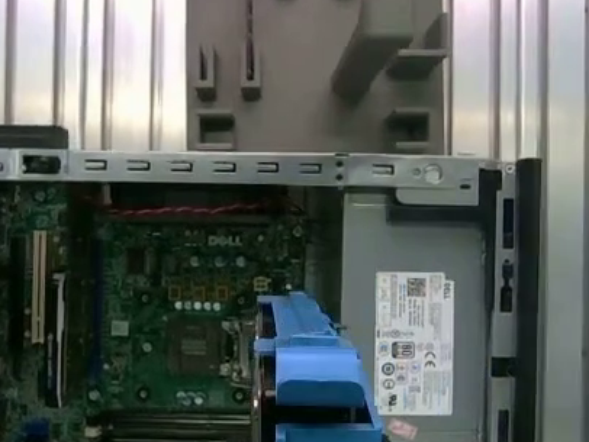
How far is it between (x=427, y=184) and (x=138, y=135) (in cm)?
26.0

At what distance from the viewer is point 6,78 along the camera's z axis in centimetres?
46.2

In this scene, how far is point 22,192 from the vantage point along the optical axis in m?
0.441

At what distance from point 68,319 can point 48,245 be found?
86mm

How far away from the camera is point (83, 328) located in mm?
398

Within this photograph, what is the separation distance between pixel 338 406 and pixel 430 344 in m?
0.213

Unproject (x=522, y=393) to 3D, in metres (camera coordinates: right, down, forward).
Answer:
(0.120, 0.091, 0.305)

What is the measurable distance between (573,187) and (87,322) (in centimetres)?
40.2

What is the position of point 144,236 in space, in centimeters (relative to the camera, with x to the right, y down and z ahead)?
(-11.8, 1.3, 44.6)

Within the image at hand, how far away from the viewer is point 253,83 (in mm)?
444

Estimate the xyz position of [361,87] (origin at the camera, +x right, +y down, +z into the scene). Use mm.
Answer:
(52, -104, 456)

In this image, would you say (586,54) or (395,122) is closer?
(395,122)

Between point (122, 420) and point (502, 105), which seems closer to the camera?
point (122, 420)

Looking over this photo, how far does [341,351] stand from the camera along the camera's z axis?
12.2 cm

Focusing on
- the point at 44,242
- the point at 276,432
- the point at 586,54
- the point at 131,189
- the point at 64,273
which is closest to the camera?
the point at 276,432

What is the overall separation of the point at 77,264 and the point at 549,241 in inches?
14.64

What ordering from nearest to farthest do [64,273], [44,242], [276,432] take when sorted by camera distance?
[276,432]
[64,273]
[44,242]

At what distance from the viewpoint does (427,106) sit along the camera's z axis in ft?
1.560

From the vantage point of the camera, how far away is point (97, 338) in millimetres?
434

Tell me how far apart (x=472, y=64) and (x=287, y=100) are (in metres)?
0.157

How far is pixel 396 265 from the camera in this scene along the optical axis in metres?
0.315

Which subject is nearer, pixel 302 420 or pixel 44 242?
pixel 302 420

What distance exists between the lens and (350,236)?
31.4cm
